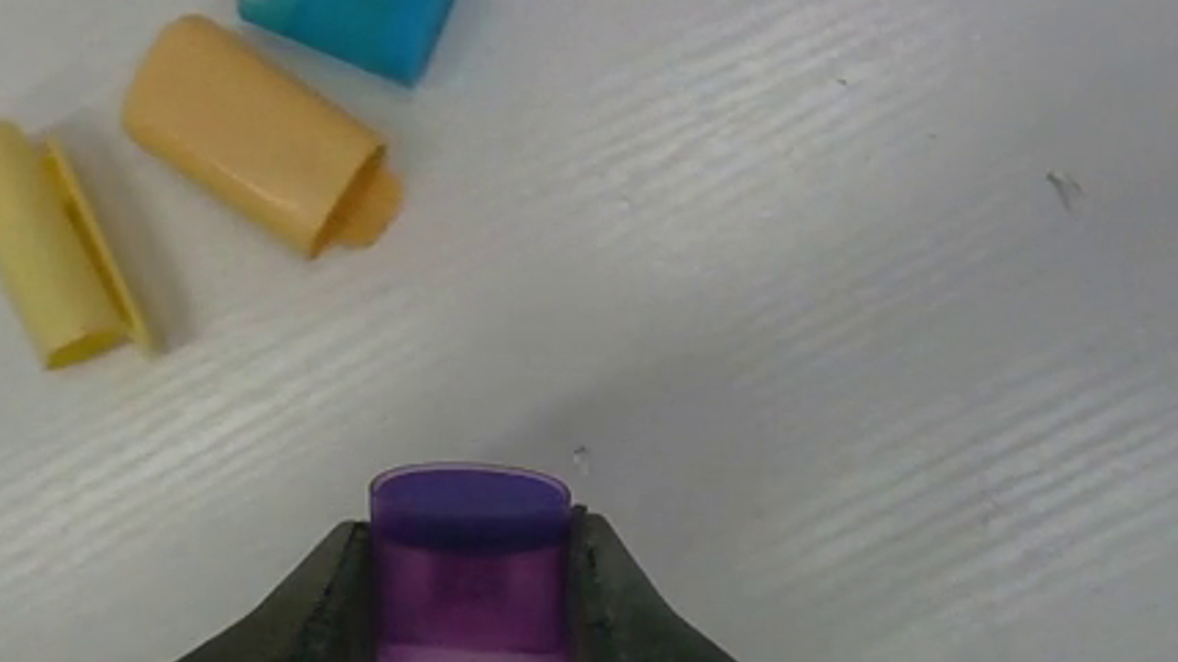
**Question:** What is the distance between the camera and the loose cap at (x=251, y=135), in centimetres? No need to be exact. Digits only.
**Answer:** 17

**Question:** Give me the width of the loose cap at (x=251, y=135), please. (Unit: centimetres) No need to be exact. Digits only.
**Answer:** 2

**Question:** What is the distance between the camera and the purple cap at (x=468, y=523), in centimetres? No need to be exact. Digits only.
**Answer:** 13

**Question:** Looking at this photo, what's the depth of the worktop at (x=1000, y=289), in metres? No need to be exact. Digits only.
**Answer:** 0.18

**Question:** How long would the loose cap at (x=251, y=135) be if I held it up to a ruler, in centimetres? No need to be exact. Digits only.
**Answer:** 5

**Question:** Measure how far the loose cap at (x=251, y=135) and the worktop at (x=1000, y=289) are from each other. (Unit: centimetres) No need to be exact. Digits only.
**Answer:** 13

